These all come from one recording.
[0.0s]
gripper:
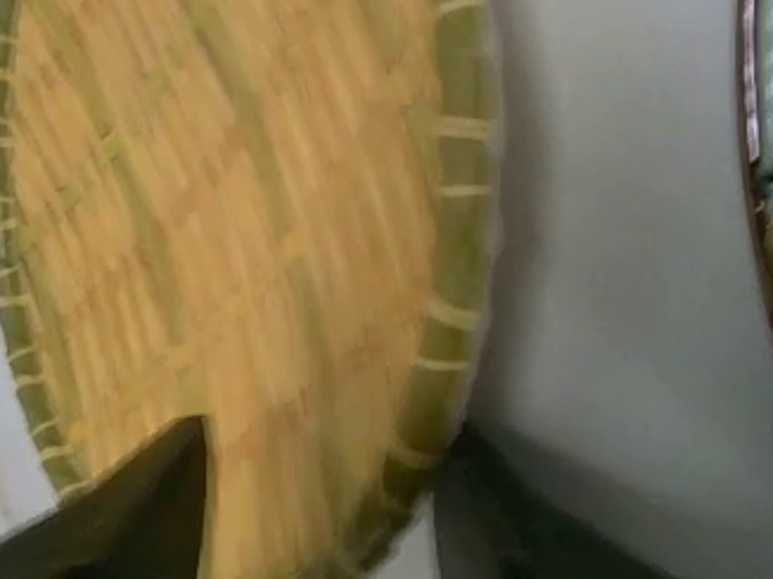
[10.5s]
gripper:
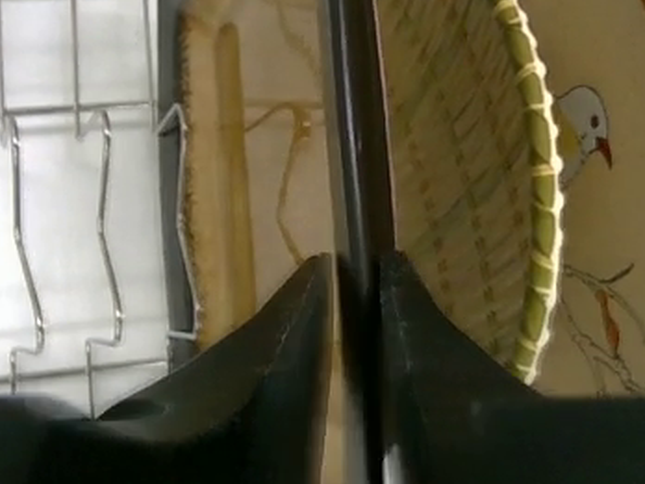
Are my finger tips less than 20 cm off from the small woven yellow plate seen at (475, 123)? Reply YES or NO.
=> YES
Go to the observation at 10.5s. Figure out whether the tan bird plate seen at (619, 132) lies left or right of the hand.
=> Right
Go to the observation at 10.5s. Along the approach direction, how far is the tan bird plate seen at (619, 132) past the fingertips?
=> 4.8 cm
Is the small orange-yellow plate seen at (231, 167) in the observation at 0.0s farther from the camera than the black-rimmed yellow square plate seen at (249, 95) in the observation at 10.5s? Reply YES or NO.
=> NO
